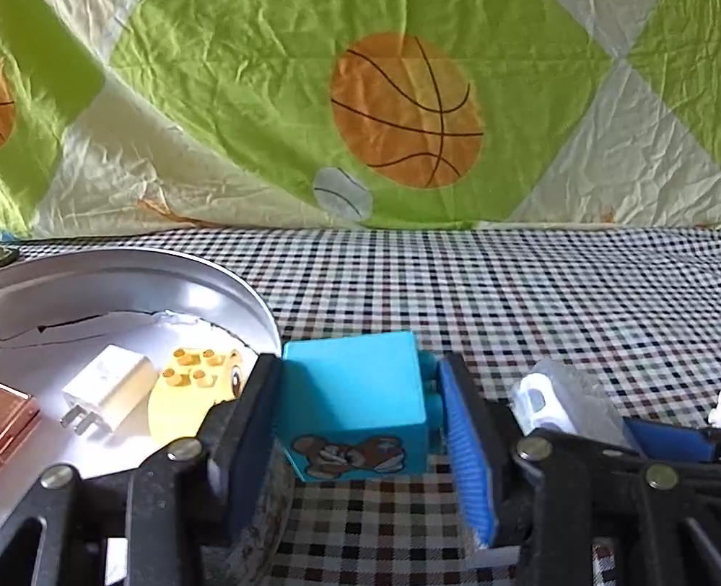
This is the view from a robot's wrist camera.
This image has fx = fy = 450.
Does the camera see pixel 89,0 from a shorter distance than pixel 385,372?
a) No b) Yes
a) No

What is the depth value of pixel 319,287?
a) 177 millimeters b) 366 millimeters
b) 366 millimeters

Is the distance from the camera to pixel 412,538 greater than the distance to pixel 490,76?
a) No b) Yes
a) No

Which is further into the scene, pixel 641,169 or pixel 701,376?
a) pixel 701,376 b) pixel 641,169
b) pixel 641,169

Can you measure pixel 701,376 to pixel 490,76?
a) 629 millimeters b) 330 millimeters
b) 330 millimeters

